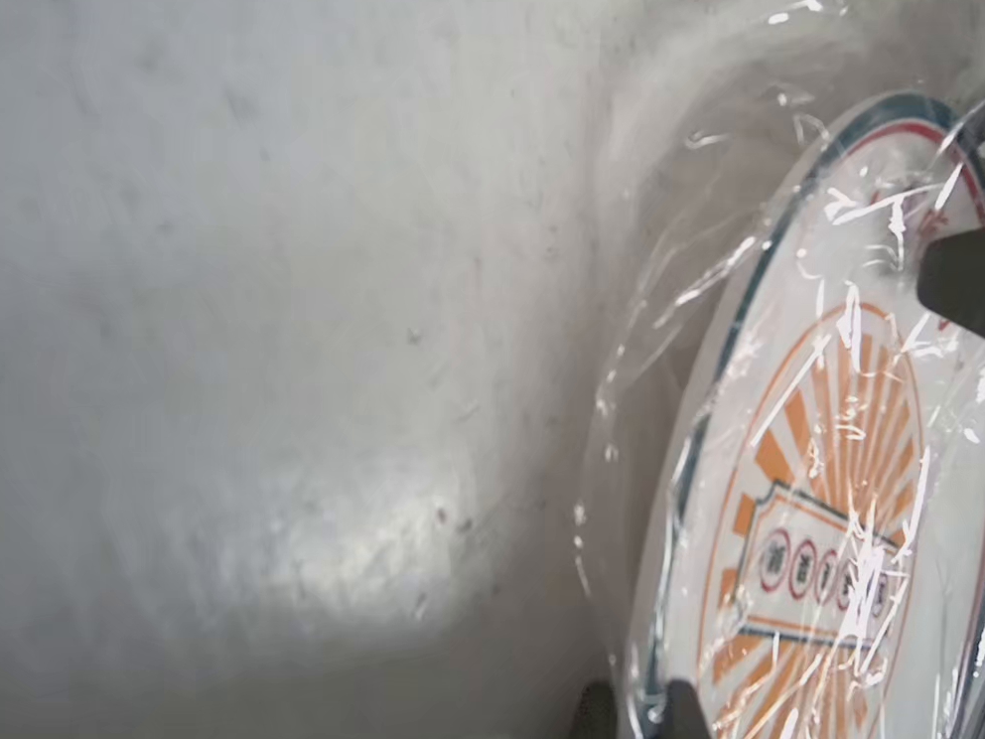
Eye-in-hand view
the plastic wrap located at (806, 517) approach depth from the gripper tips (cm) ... 4.4
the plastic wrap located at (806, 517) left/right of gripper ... right
